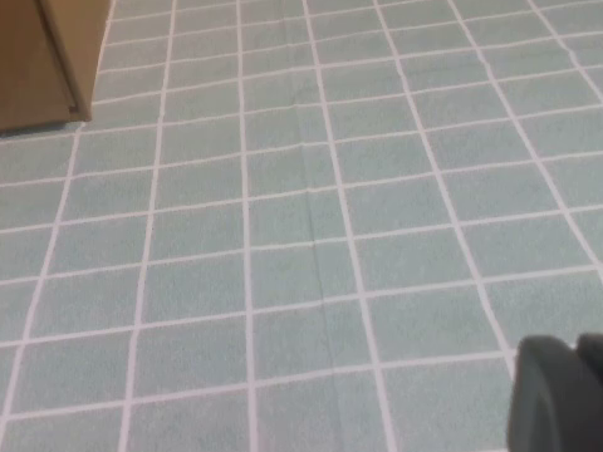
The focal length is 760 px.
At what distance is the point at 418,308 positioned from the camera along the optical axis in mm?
312

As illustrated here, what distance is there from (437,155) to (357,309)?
0.385 feet

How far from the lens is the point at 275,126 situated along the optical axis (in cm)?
43.1

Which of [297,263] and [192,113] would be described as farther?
[192,113]

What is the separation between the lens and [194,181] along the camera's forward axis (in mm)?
396

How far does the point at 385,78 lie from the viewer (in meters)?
0.460

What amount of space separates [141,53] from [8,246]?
7.71 inches

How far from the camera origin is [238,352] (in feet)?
0.991

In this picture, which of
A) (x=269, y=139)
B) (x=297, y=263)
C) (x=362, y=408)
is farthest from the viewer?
(x=269, y=139)

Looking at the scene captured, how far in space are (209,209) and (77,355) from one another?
0.104m

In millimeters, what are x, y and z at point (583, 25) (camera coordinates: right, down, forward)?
(176, -125, 488)

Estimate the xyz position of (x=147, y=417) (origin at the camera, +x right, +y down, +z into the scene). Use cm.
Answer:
(-5.7, 7.2, 28.0)

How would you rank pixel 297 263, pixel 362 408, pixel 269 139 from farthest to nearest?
pixel 269 139 → pixel 297 263 → pixel 362 408

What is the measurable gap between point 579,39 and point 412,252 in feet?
0.722

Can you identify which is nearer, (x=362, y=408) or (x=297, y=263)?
(x=362, y=408)

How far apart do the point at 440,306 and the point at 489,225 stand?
5.7 centimetres

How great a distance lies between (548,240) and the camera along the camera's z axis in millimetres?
338

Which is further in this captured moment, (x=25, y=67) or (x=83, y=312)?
(x=25, y=67)

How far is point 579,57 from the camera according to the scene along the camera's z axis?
458 mm

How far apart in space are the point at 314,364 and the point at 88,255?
12.9cm

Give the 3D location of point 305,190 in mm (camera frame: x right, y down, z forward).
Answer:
(2, -18, 382)

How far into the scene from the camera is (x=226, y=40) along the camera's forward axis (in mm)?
517

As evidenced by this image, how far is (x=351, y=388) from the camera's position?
0.283 meters
